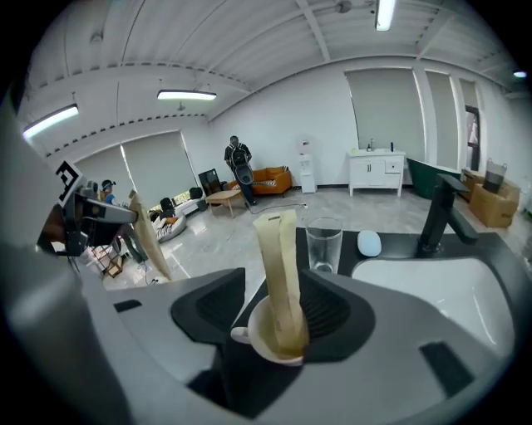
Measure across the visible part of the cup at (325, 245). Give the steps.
Physical span ≈ 5.5 cm
Opposite edges: (307, 245), (341, 245)
Span in the image = 341 − 307 = 34 px
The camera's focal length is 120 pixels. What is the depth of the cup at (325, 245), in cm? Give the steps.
Distance = focal length × physical span ÷ span in the image = 120 × 5.5 ÷ 34 = 19.4 cm
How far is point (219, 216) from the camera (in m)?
2.724
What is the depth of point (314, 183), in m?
2.642
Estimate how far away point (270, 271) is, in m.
0.111
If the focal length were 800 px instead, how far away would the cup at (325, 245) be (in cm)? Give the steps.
Distance = focal length × physical span ÷ span in the image = 800 × 5.5 ÷ 34 = 129.4 cm
